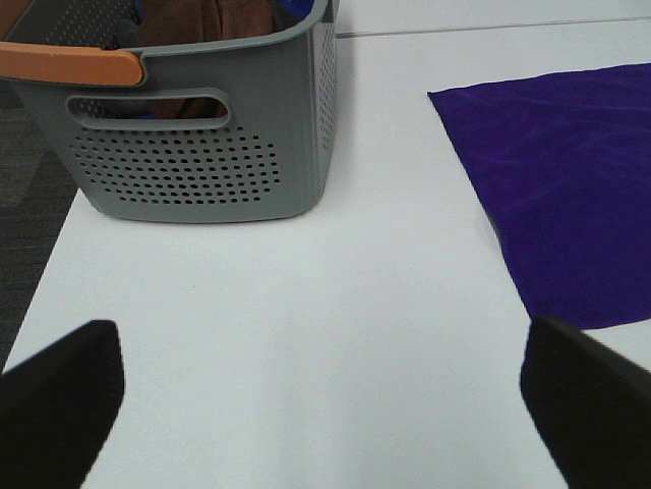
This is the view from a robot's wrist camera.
Operator: From where this photo was taken, how far away is the worktop at pixel (306, 337) in cm?
Robot: The camera sees the worktop at pixel (306, 337) at a depth of 40.0 centimetres.
Operator: How far does the worktop at pixel (306, 337) sit from point (400, 414) in cm?
Robot: Taking depth into account, point (400, 414) and the worktop at pixel (306, 337) are 9.1 centimetres apart.
Operator: how about point (393, 213), is it farther than 65 centimetres from the camera
Robot: nope
